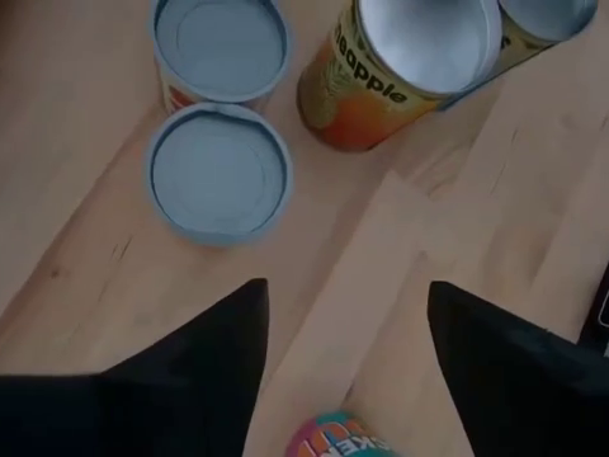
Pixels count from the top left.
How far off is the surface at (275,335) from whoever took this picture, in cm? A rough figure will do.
24 centimetres
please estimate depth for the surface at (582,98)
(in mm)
318 millimetres
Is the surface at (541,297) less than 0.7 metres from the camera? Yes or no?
yes
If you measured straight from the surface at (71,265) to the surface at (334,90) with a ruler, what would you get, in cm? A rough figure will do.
16 centimetres
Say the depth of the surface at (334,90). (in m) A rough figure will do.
0.20 metres
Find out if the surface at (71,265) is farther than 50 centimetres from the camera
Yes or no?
no
